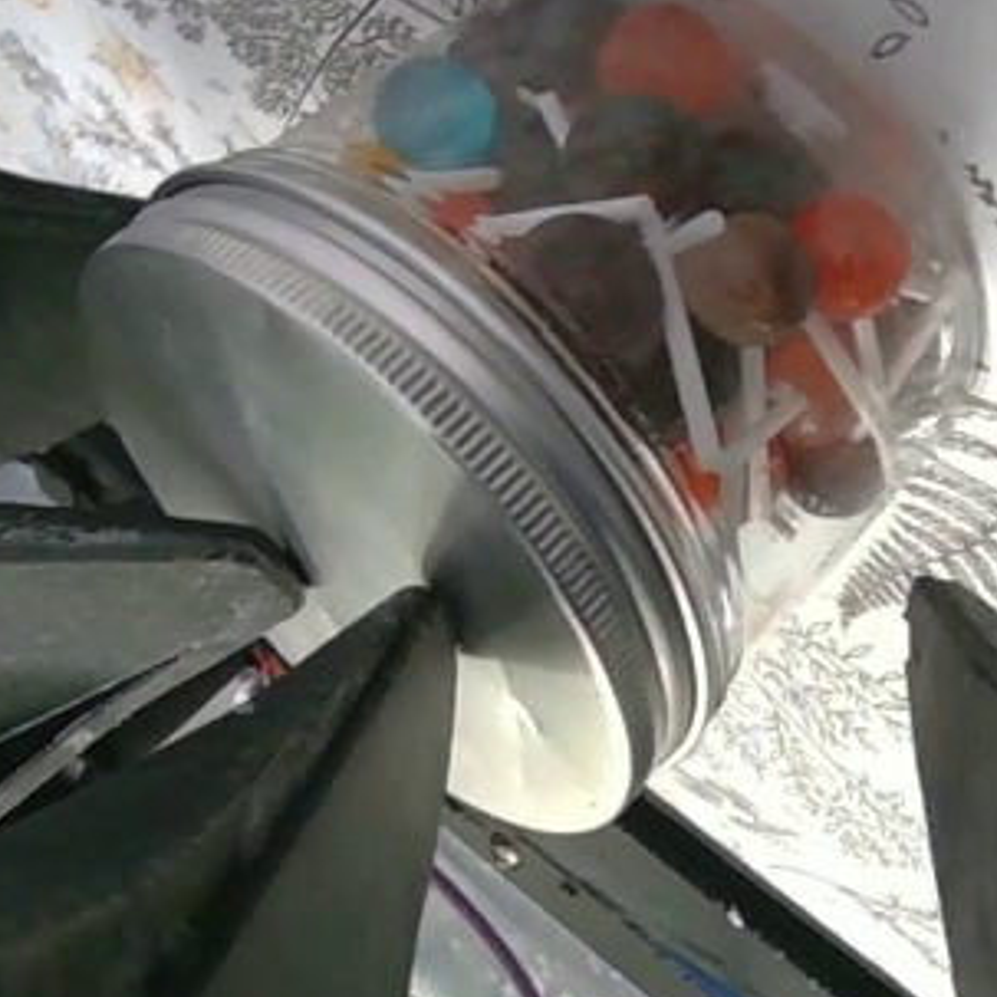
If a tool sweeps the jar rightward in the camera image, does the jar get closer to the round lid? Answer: no
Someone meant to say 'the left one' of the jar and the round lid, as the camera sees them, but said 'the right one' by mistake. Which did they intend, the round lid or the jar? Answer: the round lid
